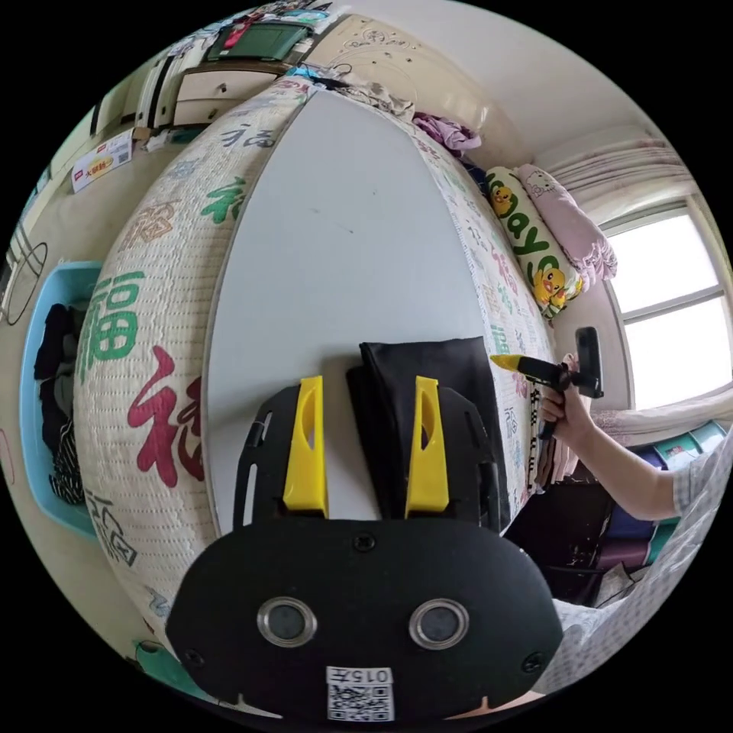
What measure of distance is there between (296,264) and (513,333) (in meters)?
0.62

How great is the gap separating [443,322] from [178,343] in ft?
1.11

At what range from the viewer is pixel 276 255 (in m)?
0.19

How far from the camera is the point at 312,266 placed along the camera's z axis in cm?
20.9

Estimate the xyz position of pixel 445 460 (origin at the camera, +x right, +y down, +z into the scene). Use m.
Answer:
(0.028, 0.032, 0.073)

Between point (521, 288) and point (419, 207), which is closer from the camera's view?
point (419, 207)

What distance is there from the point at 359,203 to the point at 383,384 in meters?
0.29

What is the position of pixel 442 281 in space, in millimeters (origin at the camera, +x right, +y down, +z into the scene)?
(130, -164, 350)

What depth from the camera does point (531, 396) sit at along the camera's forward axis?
0.57m

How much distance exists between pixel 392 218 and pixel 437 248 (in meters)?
0.11

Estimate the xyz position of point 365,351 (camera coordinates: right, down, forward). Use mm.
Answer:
(-4, -21, 202)

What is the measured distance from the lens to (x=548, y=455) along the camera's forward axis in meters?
0.50

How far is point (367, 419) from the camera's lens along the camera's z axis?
0.668 feet

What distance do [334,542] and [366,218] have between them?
35.6 cm

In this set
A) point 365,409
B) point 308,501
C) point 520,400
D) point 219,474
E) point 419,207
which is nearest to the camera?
point 308,501

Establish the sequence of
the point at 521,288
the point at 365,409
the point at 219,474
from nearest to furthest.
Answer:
the point at 219,474
the point at 365,409
the point at 521,288

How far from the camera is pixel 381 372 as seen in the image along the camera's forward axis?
20.0 centimetres

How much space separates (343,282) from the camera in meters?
0.23

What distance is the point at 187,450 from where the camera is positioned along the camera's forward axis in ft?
0.41

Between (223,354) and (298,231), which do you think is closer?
(223,354)

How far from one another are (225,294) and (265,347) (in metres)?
0.06

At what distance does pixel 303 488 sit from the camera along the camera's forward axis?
65mm

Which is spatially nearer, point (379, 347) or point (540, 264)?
point (379, 347)
